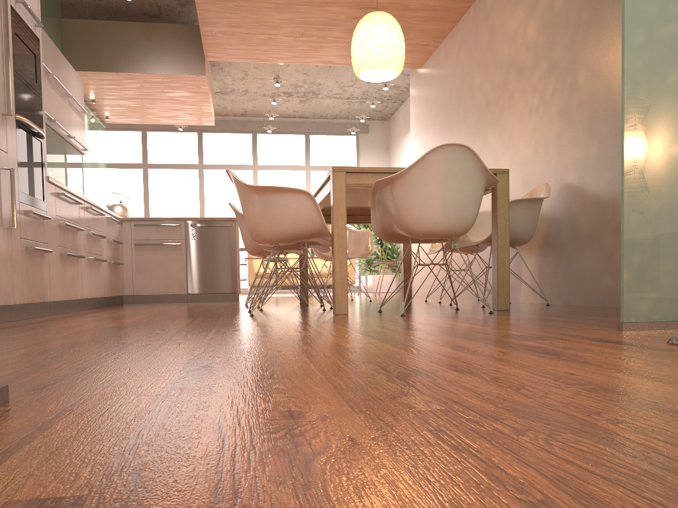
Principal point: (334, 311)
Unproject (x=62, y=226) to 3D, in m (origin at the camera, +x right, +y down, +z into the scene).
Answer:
(-1.88, -0.58, 4.04)

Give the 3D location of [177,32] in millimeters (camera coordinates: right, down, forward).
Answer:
(-1803, -3208, 6722)

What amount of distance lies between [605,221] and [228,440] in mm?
3526

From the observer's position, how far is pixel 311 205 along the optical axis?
3.26 m

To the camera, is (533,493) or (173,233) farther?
(173,233)

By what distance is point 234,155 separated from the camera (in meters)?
11.2

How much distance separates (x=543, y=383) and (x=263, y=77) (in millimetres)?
9022

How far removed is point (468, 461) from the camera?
558 millimetres

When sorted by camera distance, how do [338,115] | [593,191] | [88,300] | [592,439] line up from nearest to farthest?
1. [592,439]
2. [593,191]
3. [88,300]
4. [338,115]

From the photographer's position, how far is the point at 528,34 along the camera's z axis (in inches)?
177

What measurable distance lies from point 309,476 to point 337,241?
274 cm

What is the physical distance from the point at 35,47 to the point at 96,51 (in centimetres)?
338

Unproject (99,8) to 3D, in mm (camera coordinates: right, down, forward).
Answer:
(-2711, -3486, 6745)

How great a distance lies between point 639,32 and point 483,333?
3.57ft

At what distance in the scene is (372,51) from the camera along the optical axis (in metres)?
4.28

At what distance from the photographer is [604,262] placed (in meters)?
3.63

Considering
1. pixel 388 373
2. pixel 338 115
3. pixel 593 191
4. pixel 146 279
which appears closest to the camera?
pixel 388 373

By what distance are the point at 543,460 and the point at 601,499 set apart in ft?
0.34

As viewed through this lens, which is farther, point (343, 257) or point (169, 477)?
point (343, 257)

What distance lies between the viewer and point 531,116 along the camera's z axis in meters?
4.49

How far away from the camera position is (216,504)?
46 centimetres

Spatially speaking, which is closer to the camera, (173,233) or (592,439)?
(592,439)

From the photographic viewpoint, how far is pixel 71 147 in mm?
5631
